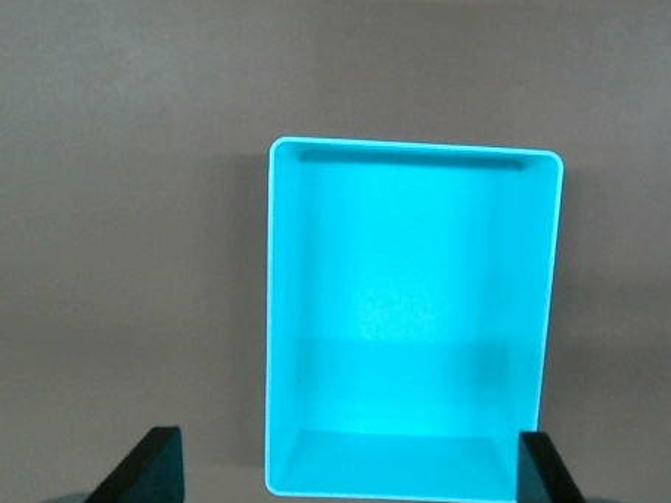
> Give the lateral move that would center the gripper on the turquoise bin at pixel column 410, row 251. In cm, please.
3.1 centimeters right.
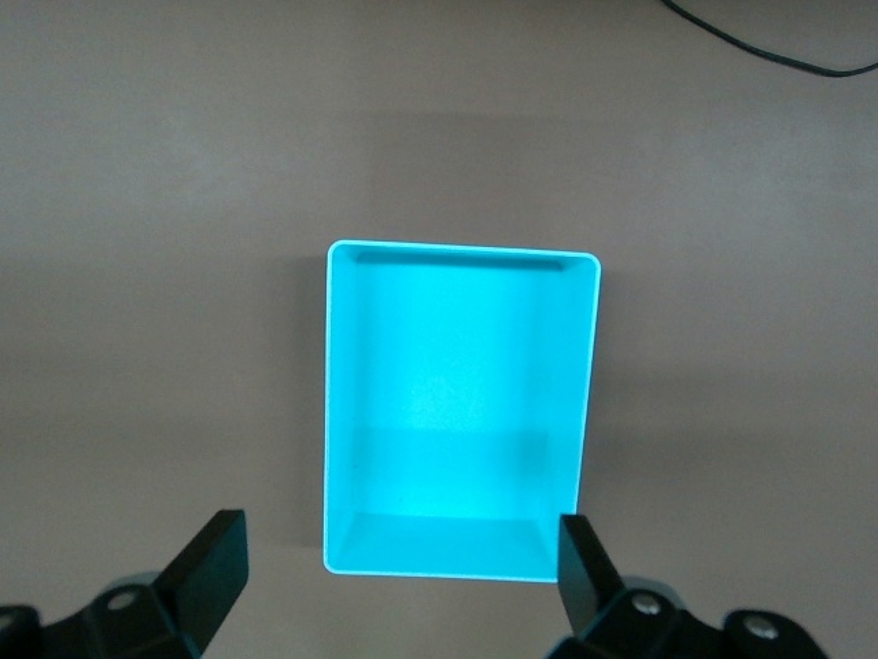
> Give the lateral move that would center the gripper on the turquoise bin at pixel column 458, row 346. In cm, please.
3.1 centimeters right.
